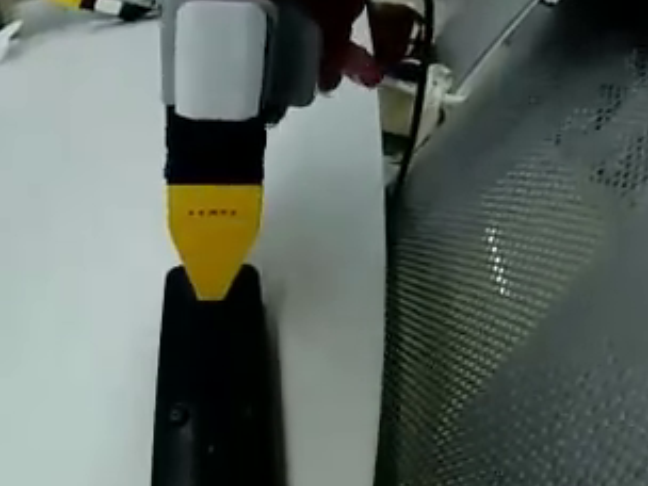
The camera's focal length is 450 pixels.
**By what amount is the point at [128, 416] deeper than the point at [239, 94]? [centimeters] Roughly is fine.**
3 cm

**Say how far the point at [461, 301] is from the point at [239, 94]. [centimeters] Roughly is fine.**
11 cm

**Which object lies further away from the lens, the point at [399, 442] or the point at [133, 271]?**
the point at [133, 271]

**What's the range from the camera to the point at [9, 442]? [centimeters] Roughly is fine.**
11 cm

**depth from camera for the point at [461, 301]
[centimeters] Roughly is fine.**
17 cm

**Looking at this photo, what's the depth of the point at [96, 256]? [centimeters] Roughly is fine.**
18 cm

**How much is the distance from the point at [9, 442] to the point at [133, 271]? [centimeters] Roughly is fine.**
9 cm

